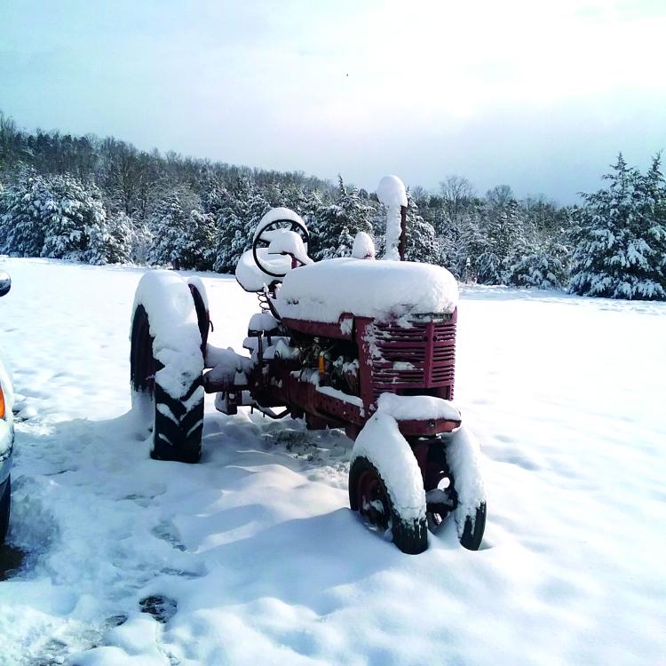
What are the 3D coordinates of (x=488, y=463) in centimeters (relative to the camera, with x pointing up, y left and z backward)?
(-87, -104, -386)

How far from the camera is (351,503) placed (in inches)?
110

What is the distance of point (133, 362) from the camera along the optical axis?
13.4 ft

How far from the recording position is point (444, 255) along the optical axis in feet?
119

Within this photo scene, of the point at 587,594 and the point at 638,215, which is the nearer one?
the point at 587,594

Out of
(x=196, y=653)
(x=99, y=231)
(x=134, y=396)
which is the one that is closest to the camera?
(x=196, y=653)

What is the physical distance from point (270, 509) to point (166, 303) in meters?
1.40

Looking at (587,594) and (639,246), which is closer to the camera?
(587,594)

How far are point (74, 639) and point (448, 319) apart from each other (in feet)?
6.40

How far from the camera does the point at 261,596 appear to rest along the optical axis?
217cm

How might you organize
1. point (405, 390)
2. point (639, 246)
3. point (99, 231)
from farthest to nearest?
point (99, 231), point (639, 246), point (405, 390)

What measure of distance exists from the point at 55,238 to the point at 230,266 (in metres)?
9.66

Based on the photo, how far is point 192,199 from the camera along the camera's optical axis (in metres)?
46.4

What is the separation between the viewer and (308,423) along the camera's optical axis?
11.6ft

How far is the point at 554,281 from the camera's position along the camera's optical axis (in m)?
26.0

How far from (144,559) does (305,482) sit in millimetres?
1036

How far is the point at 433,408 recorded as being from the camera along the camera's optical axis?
2.62 meters

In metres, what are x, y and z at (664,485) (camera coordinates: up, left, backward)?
(-0.94, -2.06, -3.58)

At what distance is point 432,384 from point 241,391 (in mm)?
1586

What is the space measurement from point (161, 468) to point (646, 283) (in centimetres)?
2138

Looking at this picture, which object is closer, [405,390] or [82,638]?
[82,638]

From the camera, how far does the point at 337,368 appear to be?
2.99 meters

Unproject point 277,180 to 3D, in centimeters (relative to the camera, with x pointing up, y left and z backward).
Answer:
(2089, 761, -7925)
